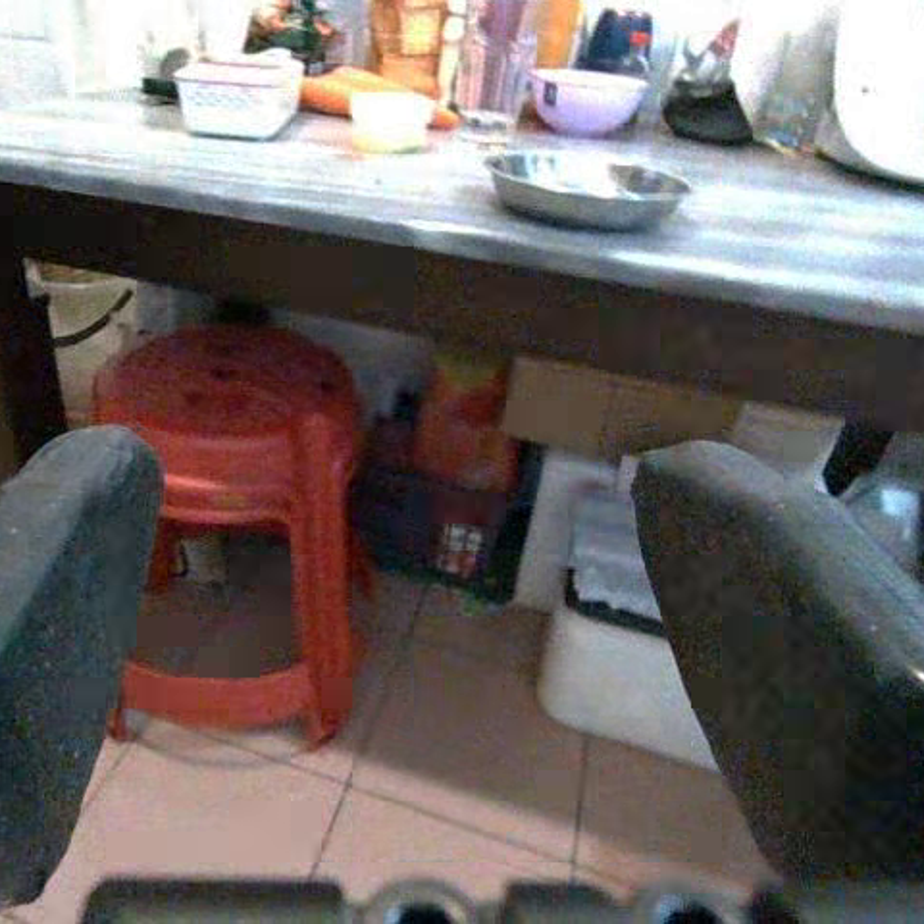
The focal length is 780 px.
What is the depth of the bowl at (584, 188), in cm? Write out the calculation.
True size: about 13.1 cm
Opposite edges: (493, 178), (683, 199)
Size in pixels = sqrt((683 - 493)^2 + (199 - 178)^2) = 191 px
Distance = focal length * true size / size in pixels = 780 * 13.1 / 191 = 53.5 cm
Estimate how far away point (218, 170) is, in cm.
63.8
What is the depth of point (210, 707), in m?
0.902
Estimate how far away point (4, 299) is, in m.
0.782
